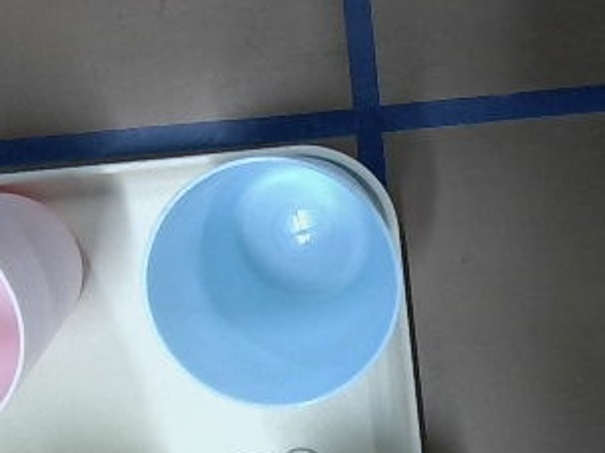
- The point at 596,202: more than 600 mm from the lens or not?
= No
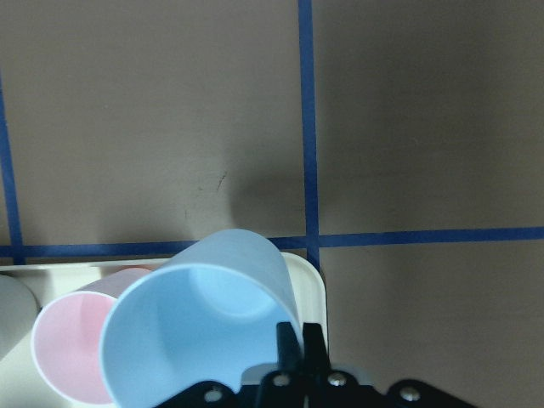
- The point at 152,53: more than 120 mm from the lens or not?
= Yes
